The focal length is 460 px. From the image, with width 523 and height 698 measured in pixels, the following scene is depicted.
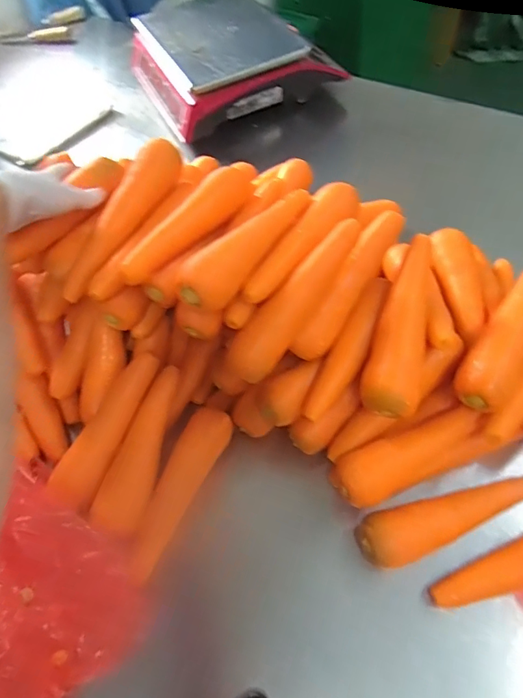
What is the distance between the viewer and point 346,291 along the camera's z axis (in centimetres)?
44.4

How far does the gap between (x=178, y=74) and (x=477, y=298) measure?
1.890 ft

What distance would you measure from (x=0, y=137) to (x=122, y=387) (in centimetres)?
65.5

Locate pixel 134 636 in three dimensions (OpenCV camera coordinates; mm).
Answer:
(-116, 264, 425)

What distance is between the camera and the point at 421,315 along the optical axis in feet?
1.405

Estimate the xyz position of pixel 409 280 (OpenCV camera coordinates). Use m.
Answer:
(0.140, -0.065, 0.431)

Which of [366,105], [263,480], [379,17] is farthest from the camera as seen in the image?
[379,17]

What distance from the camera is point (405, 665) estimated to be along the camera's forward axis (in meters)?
0.401

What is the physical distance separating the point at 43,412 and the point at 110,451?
0.109 metres

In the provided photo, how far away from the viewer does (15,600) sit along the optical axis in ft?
1.289

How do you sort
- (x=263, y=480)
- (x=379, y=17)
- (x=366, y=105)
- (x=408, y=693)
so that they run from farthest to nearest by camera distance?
(x=379, y=17), (x=366, y=105), (x=263, y=480), (x=408, y=693)

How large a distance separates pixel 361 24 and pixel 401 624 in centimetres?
187.2

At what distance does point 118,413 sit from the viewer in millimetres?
473

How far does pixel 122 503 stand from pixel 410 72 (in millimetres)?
1884

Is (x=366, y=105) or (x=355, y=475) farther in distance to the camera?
(x=366, y=105)

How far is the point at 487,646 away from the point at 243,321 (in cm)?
35.6

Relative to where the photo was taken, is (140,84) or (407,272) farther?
(140,84)

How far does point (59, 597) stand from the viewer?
425mm

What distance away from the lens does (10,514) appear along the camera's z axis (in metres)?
0.436

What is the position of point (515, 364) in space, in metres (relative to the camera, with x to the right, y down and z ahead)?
(0.234, 0.014, 0.421)

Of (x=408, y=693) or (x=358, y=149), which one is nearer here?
(x=408, y=693)

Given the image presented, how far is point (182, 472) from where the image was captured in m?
0.475

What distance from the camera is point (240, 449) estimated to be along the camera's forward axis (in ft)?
1.692
